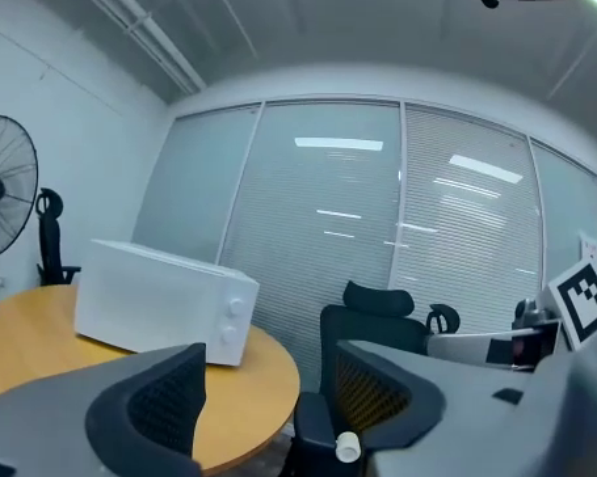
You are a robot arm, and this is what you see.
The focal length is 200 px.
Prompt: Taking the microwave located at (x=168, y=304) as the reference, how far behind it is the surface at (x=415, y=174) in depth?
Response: 0.758 m

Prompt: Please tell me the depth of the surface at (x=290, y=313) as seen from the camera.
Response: 1.131 m

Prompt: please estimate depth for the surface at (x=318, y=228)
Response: 1.212 m

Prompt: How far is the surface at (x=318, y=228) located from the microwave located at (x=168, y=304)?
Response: 0.948 m

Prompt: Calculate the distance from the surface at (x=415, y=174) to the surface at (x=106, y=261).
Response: 1.494 m

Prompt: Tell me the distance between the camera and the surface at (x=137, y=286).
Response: 0.361 m

